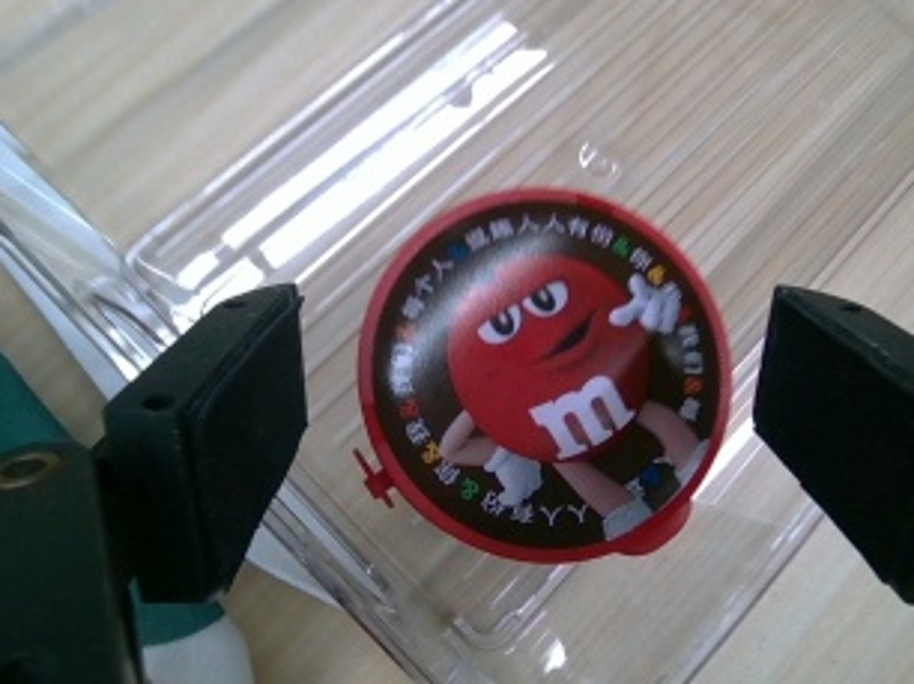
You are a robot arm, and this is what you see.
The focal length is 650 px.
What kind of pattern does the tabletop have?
It has a light wood-grain pattern.
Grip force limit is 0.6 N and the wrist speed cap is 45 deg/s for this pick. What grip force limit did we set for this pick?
The grip force limit is 0.6 N.
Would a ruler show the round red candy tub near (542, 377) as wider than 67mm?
no
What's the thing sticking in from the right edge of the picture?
a black gripper finger
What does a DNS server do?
translates domain names into IP addresses
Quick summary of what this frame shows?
A round red M&M's container sits in a clear plastic tray on a light wood-look surface, with black gripper fingers on both sides.
